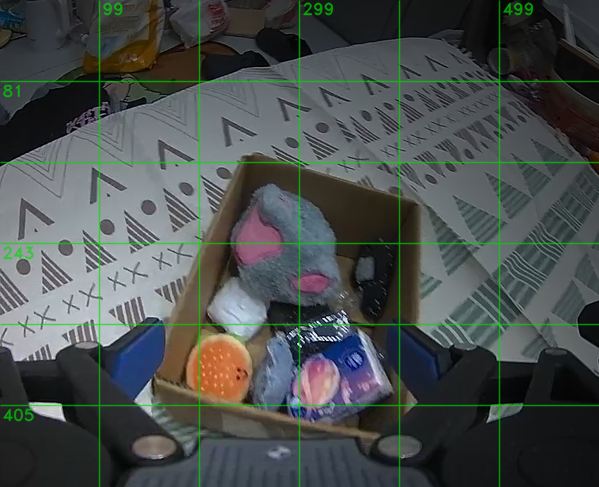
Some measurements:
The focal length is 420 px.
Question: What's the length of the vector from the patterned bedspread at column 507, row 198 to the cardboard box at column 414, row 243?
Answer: 269 millimetres

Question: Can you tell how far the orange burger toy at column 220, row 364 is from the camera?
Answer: 280 millimetres

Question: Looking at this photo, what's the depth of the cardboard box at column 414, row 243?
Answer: 308 millimetres

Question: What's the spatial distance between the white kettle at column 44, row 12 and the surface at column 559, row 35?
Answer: 1377 millimetres

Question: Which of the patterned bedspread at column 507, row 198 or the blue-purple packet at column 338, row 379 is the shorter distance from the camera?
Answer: the blue-purple packet

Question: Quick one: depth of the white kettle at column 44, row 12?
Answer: 965 millimetres

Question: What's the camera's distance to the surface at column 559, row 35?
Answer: 654 millimetres

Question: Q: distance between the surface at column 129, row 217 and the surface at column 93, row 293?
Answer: 86 millimetres

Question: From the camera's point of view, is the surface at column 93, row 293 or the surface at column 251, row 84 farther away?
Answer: the surface at column 251, row 84

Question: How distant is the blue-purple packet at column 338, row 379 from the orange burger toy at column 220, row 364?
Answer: 82 millimetres

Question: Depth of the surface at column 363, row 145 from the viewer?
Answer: 464 millimetres

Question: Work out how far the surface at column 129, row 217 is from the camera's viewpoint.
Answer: 373 millimetres

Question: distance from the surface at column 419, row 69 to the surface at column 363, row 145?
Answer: 251 millimetres

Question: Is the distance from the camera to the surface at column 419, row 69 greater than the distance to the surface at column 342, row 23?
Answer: no

